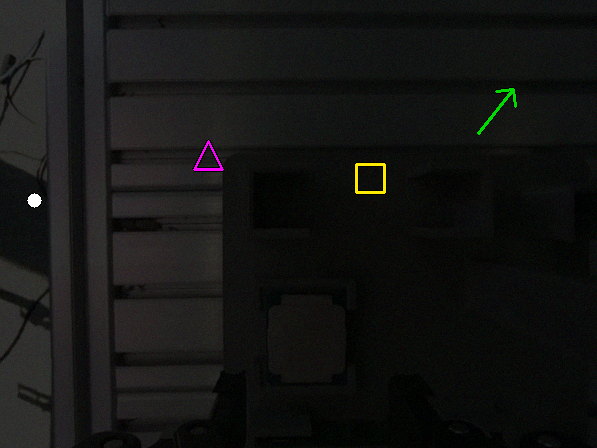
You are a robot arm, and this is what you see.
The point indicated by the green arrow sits twenty-eight centimetres from the camera.
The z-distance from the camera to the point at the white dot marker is one hundred seven centimetres.
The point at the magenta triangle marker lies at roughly twenty-seven centimetres from the camera.
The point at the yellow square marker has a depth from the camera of twenty-seven centimetres.
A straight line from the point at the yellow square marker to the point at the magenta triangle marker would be ten centimetres long.
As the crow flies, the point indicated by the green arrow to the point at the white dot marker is one hundred nine centimetres.
